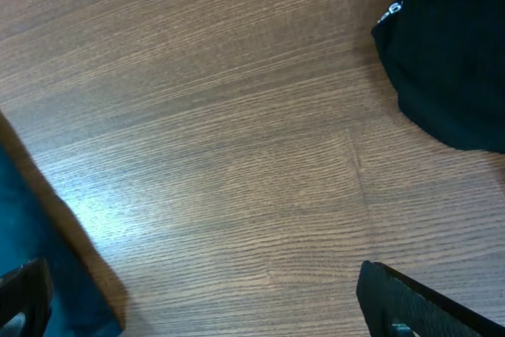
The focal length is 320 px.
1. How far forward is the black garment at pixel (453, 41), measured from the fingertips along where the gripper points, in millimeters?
142mm
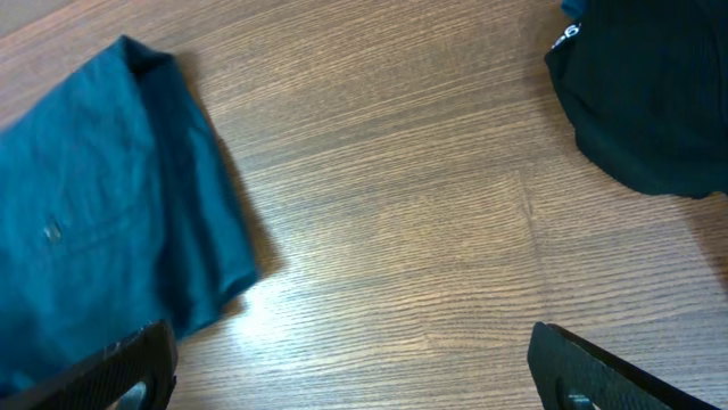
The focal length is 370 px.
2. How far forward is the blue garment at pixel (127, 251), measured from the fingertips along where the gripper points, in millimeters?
171mm
